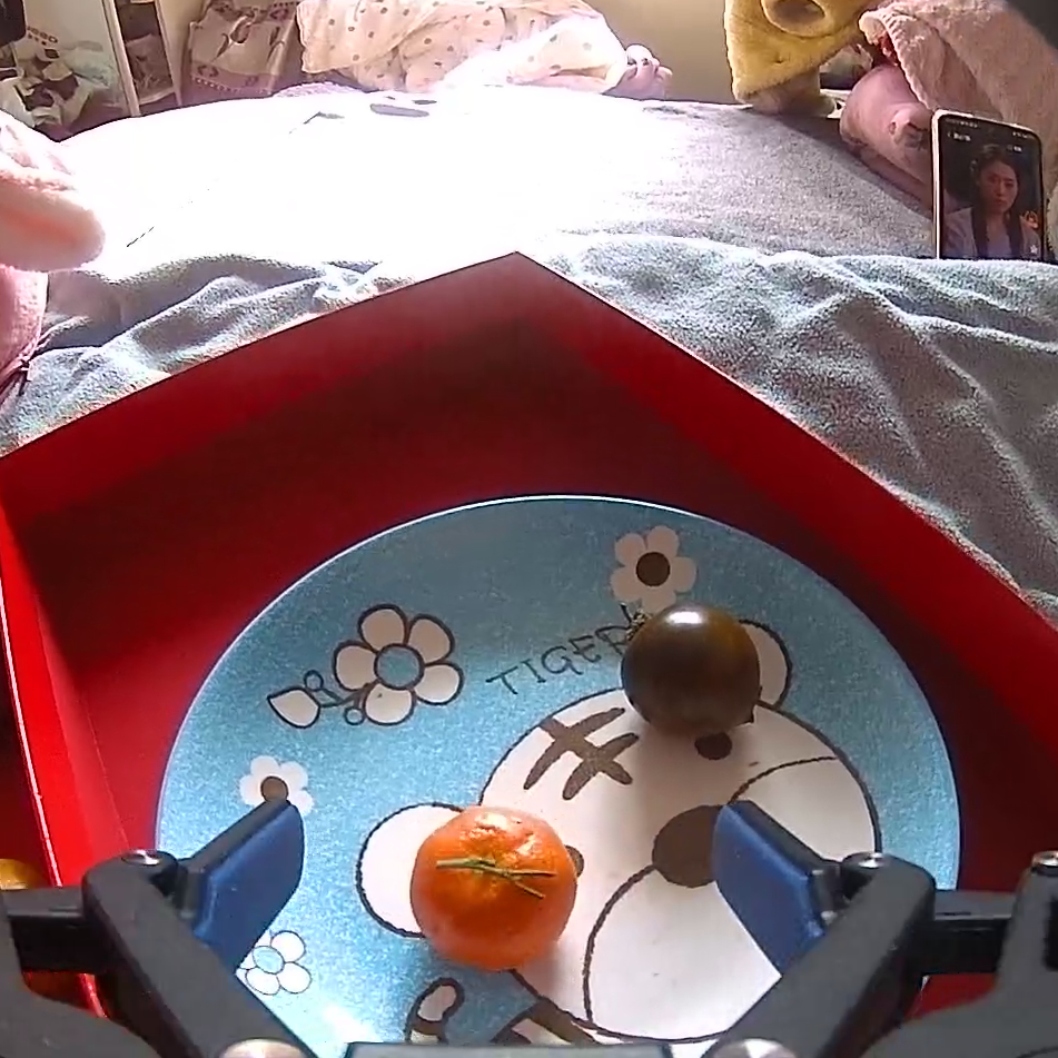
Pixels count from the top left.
Tell me which way the dark round fruit @ (689,666) should move sideways to be centred in the frame.
Answer:
left
Is the orange mandarin too broad to fit between fingers with a 0.6 inches opening? Answer yes or no.
Answer:
yes
Can you tell me if the blue cartoon plate @ (402,592) is right or left of the dark round fruit @ (689,666) in this shot?
Answer:
left
